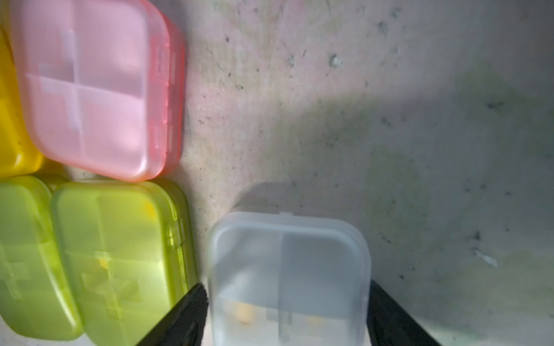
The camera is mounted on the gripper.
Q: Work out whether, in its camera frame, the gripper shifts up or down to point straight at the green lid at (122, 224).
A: Up.
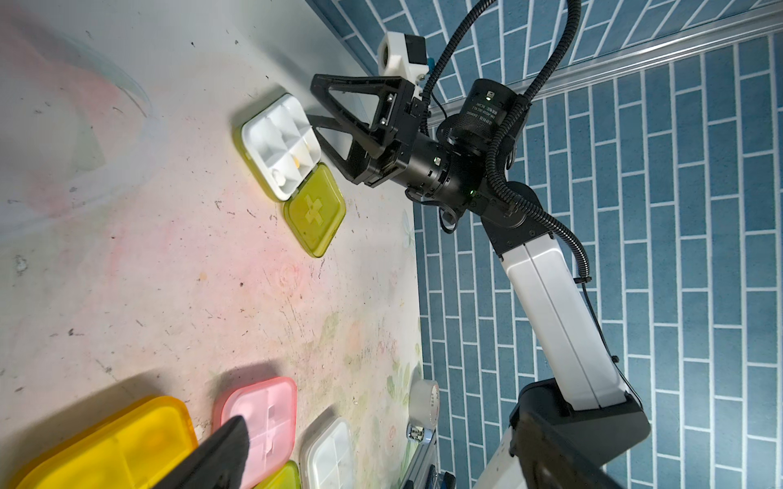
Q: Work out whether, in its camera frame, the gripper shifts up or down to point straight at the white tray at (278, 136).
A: Up.
